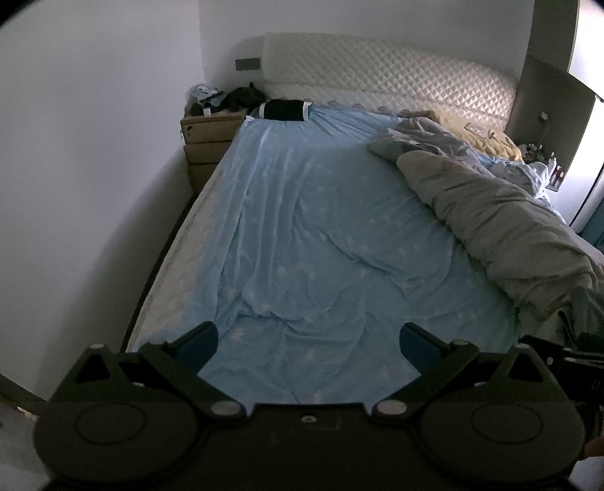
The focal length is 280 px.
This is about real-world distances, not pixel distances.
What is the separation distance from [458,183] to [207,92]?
4.936 feet

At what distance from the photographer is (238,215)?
33.52 inches

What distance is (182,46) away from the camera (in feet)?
3.81

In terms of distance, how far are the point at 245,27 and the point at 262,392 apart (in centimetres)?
189.2

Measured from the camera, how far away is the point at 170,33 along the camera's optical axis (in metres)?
1.00

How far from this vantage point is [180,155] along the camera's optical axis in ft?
4.94

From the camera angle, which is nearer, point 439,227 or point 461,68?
point 439,227

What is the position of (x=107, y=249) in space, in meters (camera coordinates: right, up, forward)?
(-0.823, 0.052, 0.992)

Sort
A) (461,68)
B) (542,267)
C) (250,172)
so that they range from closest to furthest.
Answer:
1. (542,267)
2. (250,172)
3. (461,68)

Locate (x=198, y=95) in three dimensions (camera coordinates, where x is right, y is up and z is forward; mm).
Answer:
(-642, 1022, 1452)

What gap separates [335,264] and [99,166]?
3.162 feet

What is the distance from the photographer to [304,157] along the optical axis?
1.11 meters

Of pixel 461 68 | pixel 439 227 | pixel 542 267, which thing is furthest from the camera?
pixel 461 68

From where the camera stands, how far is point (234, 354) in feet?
1.79

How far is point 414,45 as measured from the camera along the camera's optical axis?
1.23 m

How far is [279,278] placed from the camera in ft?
2.29

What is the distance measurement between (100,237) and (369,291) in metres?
1.03

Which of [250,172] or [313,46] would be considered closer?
[250,172]

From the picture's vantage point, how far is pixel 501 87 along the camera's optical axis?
124.2 cm

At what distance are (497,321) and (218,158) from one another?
166.0 cm

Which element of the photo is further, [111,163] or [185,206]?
[185,206]

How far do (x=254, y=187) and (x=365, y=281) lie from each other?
0.52 meters

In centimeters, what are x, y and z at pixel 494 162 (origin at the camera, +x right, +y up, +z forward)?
(98.4, 51.0, 115.6)
